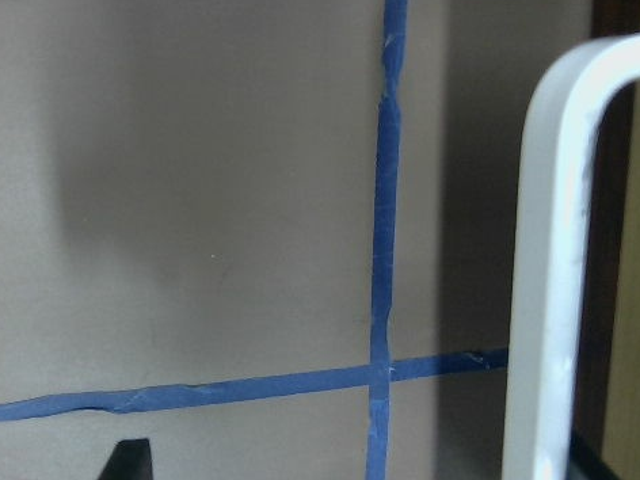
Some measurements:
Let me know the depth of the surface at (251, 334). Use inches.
About 10.7 inches from the camera.
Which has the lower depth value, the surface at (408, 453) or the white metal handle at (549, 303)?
That's the white metal handle at (549, 303).
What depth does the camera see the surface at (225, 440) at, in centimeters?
Roughly 27.9 centimeters from the viewpoint.
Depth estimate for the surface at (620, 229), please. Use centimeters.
Its depth is about 21.0 centimeters.
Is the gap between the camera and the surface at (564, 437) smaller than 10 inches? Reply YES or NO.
YES
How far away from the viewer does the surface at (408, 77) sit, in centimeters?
That's 26.4 centimeters.
